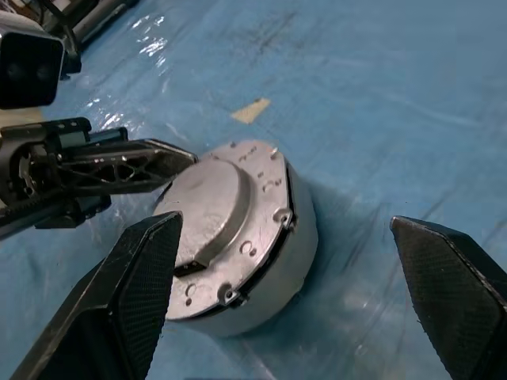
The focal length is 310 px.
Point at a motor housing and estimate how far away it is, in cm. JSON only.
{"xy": [297, 253], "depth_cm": 12.6}
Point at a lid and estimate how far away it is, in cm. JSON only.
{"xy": [238, 207], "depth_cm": 12.8}
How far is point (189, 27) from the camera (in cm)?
37.5
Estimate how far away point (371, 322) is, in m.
0.125
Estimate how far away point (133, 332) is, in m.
0.066
